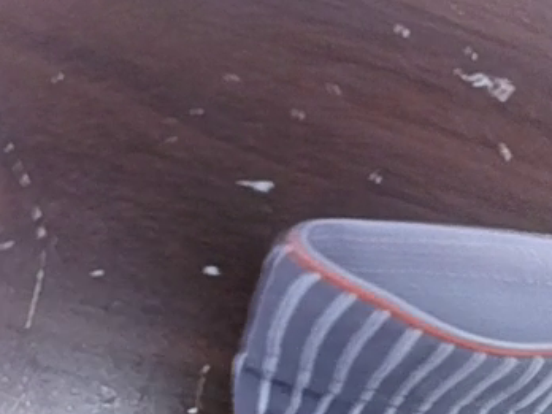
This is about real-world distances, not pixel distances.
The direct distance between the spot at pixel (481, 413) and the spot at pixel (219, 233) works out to 6cm.
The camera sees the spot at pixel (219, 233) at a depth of 10cm.
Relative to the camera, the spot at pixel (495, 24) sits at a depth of 10cm.
